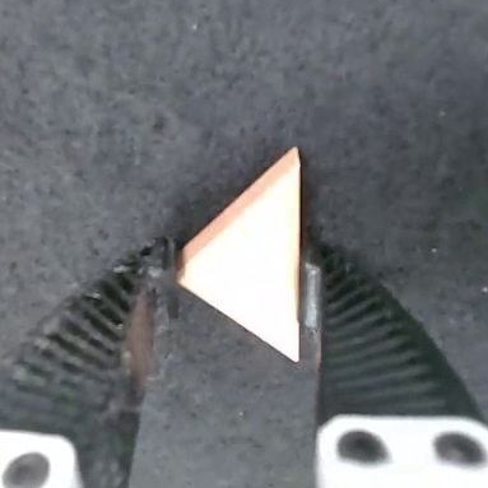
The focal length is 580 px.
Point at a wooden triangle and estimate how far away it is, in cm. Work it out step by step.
Location: (256, 263)
Opposite edges: (181, 254), (300, 254)
Size in the image = 300 − 181 = 119 px
True size ≈ 2.3 cm
Distance = focal length × true size ÷ size in the image = 580 × 2.3 ÷ 119 = 11.2 cm
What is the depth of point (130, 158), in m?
0.106
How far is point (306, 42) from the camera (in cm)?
9.3
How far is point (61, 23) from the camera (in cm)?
9.4
